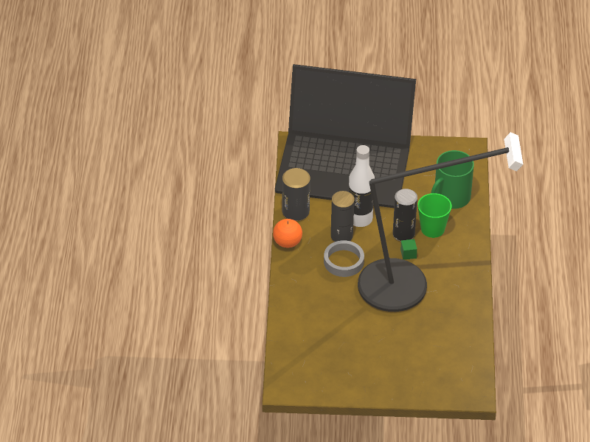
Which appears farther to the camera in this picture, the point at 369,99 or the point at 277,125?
the point at 277,125

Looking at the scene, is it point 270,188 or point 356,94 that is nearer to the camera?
point 356,94

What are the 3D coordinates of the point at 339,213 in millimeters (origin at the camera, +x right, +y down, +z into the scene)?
(105, -18, 5247)

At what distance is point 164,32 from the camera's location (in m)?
6.750

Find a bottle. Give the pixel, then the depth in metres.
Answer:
[361,188], 5.269 metres

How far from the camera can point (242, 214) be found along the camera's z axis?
6.234 metres

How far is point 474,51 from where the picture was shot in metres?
6.706

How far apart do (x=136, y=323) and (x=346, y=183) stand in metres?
0.828

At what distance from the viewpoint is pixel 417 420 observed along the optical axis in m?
5.737

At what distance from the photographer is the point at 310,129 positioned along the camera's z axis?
18.218ft

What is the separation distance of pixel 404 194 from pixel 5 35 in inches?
75.75

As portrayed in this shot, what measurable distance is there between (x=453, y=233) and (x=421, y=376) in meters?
0.452

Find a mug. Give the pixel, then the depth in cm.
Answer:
[454,179], 533.6 cm

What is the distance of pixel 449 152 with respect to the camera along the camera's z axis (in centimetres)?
538.9

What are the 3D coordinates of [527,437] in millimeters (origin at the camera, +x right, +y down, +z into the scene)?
(592, 551, 5703)

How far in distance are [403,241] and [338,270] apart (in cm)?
17.5

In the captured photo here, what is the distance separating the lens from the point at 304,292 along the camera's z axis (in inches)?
205.48

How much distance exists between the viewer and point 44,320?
19.551ft
